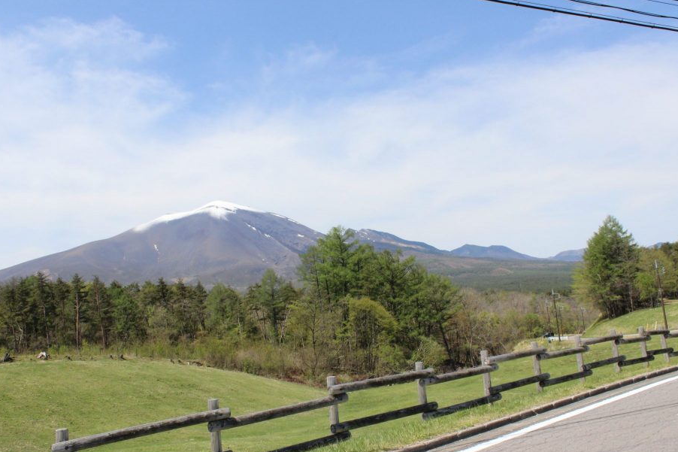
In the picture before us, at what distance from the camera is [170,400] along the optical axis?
35199 millimetres

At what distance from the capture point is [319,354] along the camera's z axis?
57354 millimetres

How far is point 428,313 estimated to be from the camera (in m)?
69.5

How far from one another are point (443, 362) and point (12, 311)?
198 ft

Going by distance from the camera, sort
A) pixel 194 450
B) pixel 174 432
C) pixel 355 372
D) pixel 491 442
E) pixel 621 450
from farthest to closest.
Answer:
pixel 355 372 → pixel 174 432 → pixel 194 450 → pixel 491 442 → pixel 621 450

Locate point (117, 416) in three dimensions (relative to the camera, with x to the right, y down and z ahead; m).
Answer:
(-12.42, 10.70, 30.36)

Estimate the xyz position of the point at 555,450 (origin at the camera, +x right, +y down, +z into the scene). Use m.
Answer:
(2.79, 2.89, 7.01)

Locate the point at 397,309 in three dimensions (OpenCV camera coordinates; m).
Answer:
(7.32, 10.55, 68.45)

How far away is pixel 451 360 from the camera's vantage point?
74.7m

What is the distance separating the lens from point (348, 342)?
6024cm

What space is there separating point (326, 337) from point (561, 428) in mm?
49920

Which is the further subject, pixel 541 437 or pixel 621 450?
pixel 541 437

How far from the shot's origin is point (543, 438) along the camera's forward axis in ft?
25.7

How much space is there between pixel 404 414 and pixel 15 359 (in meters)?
35.9

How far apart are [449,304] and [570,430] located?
221ft

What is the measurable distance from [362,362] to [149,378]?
27107 mm

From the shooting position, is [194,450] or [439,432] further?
[194,450]

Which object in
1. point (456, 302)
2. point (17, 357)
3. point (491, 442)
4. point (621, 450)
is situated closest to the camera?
point (621, 450)

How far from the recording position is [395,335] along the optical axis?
6485 cm

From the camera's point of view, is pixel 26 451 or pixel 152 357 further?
pixel 152 357

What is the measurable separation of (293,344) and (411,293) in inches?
688

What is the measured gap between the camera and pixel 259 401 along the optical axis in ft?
127

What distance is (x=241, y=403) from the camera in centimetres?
3748
